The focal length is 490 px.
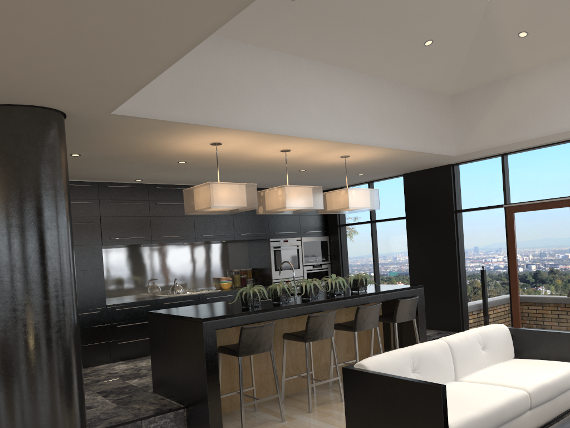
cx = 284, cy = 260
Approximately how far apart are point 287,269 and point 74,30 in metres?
6.57

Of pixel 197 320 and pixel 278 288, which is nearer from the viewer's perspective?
pixel 197 320

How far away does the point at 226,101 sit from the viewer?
14.5ft

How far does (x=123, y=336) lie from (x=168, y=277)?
146cm

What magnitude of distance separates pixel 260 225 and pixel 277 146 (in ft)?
10.4

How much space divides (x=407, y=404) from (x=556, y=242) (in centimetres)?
431

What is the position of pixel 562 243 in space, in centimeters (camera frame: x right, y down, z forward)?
(348, -22, 616)

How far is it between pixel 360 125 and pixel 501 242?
2855mm

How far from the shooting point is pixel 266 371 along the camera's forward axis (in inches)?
209

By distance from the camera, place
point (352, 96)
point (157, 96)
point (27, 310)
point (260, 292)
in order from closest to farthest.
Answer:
point (27, 310) < point (157, 96) < point (260, 292) < point (352, 96)

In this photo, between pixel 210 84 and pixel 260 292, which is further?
pixel 260 292

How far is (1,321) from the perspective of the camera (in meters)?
3.43

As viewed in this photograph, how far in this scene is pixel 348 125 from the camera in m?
5.40

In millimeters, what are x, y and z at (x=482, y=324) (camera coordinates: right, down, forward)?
(2878, 917, 7167)

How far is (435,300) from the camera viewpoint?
7.66 m

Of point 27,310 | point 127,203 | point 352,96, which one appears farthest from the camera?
point 127,203

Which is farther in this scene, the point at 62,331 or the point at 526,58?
the point at 526,58

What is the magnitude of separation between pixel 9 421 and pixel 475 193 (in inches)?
249

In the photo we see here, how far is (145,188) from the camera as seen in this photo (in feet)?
23.5

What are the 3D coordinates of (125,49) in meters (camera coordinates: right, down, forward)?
(-0.86, -1.15, 2.66)

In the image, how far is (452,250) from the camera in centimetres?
735

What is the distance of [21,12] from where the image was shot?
2.21 meters

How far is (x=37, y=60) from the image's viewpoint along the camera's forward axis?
273 centimetres
